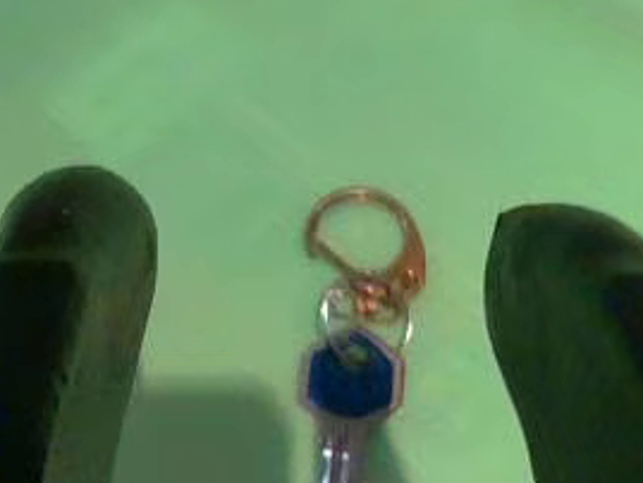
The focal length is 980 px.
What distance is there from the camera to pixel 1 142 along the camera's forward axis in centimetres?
22.0

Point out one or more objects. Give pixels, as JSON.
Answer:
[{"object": "small brass ring", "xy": [412, 266]}]

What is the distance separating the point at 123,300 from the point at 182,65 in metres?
0.147

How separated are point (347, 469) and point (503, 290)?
3.39 inches

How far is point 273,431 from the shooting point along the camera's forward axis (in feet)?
0.613

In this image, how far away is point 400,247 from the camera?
0.669 feet

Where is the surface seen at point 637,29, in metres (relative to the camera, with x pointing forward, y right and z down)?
(0.231, 0.076, -0.051)

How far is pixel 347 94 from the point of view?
223 millimetres

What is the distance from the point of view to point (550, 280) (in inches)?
3.57

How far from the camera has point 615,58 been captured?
22.7cm

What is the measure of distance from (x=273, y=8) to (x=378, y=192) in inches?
2.38

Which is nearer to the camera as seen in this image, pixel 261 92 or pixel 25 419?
pixel 25 419

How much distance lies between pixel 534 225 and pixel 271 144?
124mm

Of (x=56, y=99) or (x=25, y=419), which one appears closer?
(x=25, y=419)

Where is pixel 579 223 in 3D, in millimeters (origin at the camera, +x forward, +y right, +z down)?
(95, 25, -2)

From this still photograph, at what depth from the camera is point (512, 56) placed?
22.8 centimetres

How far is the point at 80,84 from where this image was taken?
8.94 inches
